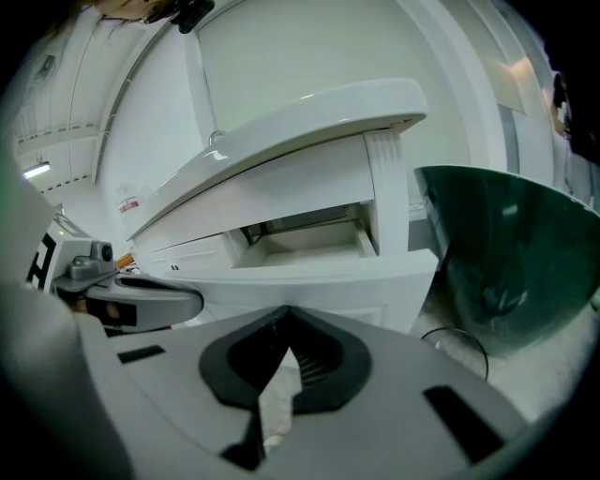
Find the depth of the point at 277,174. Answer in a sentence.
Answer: The camera is 7.6 inches from the point at 277,174.
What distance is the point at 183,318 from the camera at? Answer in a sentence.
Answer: The camera is 3.9 inches from the point at 183,318.
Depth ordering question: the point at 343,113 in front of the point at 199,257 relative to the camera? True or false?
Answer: True.
